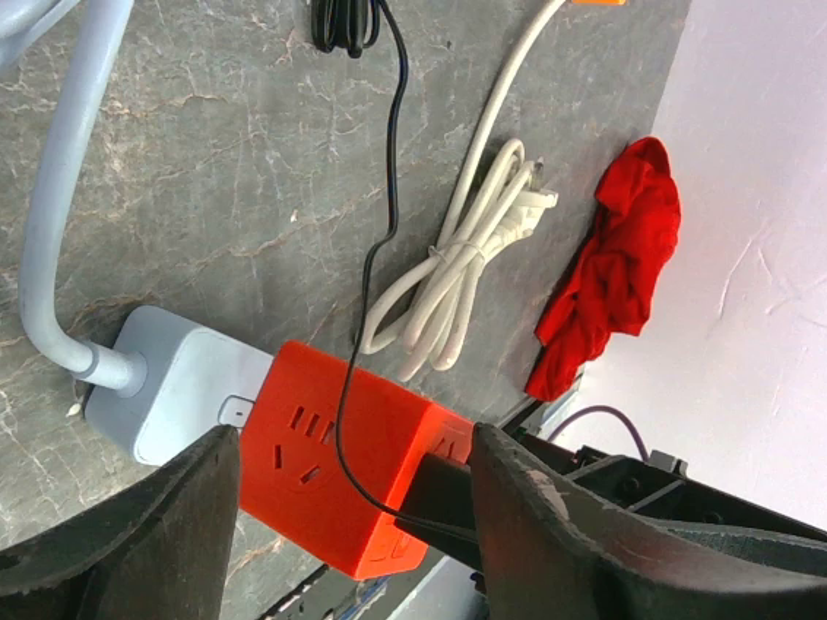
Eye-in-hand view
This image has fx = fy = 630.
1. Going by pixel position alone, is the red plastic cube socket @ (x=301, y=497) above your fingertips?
No
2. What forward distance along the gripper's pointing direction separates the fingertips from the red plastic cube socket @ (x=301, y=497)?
Approx. 1.2 cm
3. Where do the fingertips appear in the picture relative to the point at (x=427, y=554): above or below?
Above
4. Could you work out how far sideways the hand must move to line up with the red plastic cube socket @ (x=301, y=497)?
1.7 cm to the left
